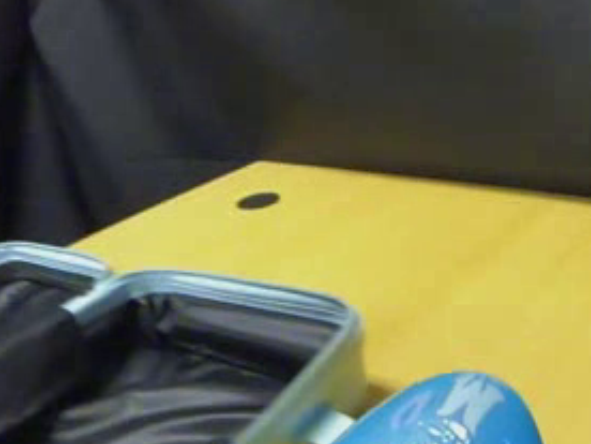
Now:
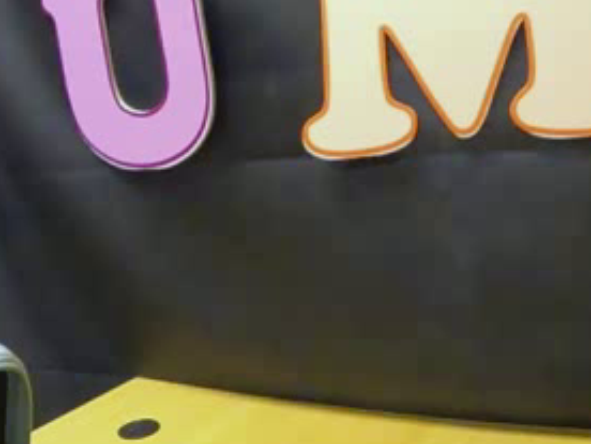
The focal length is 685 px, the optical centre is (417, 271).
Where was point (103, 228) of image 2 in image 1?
[233, 9]
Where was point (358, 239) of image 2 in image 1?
[494, 11]
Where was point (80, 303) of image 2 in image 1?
[207, 87]
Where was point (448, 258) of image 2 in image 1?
[583, 31]
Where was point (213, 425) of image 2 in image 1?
[332, 197]
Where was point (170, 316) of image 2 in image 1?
[297, 90]
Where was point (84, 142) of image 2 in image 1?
out of view
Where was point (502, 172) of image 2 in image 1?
out of view
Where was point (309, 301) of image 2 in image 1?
[442, 74]
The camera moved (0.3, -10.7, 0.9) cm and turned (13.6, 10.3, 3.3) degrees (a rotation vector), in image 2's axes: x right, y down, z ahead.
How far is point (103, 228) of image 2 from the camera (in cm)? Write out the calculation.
Same point in image 1: (233, 9)
Lens distortion: too large to triangulate
Depth ≈ 82.9 cm
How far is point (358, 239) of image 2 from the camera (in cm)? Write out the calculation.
Same point in image 1: (494, 11)
Lens distortion: too large to triangulate
Depth ≈ 73.5 cm
